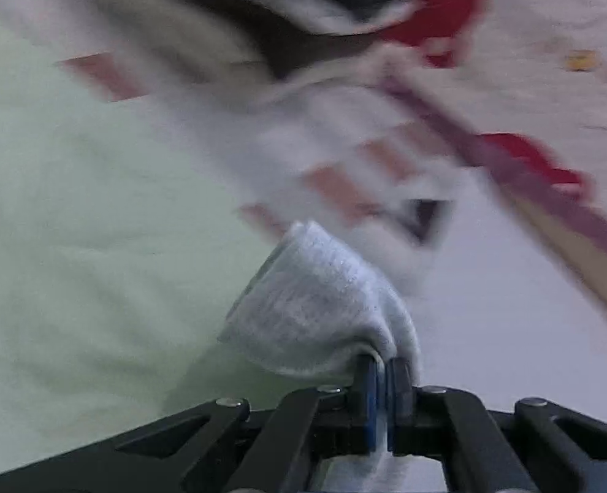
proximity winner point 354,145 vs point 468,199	point 354,145
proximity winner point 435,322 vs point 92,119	point 92,119
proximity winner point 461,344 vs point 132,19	point 461,344
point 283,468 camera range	2.8 inches
